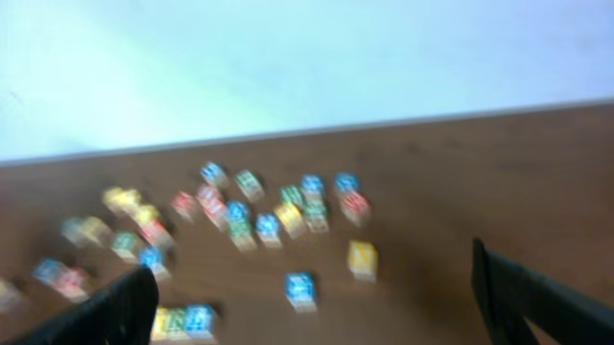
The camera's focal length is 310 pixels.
fingertip-to-block @ (267, 221) lateral offset:
left: 59 mm
the cube @ (363, 254) offset from fingertips along pointing direction:
262 mm
side offset from the gripper to the cube @ (363, 254):
right: 77 mm
the block @ (267, 221) ahead of fingertips along the gripper's axis:
332 mm
